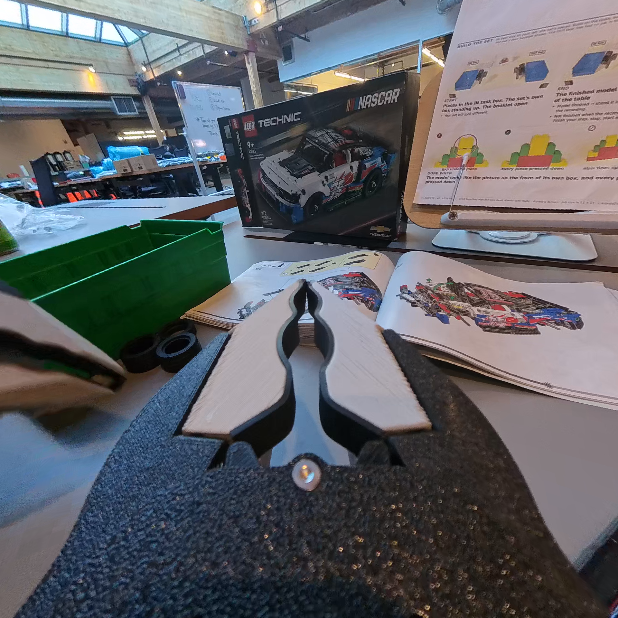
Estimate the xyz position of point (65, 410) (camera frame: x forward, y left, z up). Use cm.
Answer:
(25.0, 23.5, -9.8)

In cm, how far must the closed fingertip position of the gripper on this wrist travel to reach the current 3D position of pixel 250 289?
26.3

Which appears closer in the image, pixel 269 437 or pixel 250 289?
pixel 269 437

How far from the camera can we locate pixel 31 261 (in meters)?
0.364

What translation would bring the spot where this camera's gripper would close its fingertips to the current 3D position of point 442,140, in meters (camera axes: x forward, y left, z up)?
(0.240, -0.203, 0.242)

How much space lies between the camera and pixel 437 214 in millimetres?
403

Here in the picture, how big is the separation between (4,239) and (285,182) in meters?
0.555

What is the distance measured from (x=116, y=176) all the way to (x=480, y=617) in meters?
3.829

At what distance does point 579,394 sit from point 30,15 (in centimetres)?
886.5

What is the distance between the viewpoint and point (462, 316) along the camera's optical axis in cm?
26.7

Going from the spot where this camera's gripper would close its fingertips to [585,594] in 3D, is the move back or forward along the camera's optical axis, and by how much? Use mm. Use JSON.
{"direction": "back", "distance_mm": 112}

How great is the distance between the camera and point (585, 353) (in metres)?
0.235

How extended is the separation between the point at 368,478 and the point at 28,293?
1.695ft

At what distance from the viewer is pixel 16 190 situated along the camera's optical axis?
14.126ft

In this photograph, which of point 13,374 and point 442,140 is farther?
point 442,140

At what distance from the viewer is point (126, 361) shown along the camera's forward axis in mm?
274

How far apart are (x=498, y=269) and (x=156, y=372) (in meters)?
0.475

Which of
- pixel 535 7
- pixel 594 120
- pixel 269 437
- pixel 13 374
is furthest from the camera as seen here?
pixel 535 7

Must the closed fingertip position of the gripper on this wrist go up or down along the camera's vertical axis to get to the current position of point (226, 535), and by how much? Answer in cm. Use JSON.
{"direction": "down", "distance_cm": 5.2}

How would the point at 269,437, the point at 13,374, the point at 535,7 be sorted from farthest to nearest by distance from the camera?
1. the point at 535,7
2. the point at 13,374
3. the point at 269,437

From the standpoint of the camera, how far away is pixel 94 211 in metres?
0.906

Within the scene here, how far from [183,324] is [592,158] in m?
0.557

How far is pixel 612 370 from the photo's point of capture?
0.217m

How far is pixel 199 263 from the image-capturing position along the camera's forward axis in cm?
37.3

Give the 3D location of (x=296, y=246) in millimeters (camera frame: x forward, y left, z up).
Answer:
(569, 27, 137)

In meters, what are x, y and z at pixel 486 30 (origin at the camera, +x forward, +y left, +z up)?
(0.370, -0.253, 0.397)
